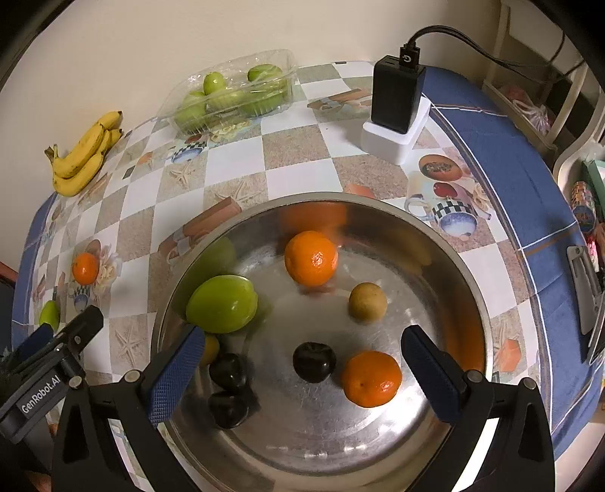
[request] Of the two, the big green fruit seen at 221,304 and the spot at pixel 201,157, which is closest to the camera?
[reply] the big green fruit seen at 221,304
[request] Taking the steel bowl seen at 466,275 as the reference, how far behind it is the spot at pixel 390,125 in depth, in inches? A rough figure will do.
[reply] roughly 2 inches
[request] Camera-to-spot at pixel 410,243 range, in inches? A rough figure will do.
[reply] roughly 6 inches
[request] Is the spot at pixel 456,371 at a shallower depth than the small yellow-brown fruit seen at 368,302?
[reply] yes
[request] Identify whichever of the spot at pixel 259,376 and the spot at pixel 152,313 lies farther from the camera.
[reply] the spot at pixel 152,313
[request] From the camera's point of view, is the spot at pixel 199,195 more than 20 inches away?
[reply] no
